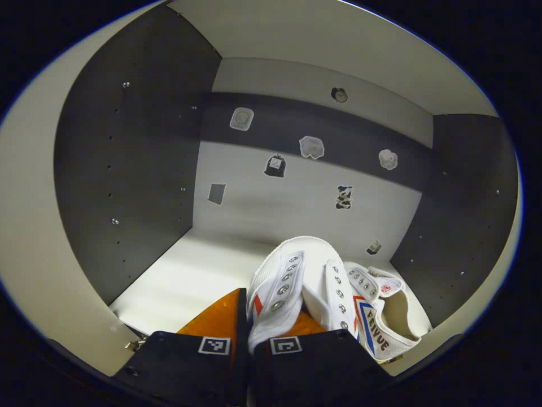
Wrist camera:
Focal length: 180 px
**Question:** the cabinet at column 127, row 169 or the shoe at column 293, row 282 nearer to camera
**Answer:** shoe

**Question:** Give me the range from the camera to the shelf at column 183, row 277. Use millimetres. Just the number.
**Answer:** 224

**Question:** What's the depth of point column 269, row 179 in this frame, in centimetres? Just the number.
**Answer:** 32.3

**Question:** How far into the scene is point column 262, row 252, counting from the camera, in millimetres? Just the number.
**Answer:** 345

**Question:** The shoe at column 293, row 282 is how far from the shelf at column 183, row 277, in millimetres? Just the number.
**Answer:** 195

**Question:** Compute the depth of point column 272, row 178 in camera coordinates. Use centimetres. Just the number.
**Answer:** 32.2

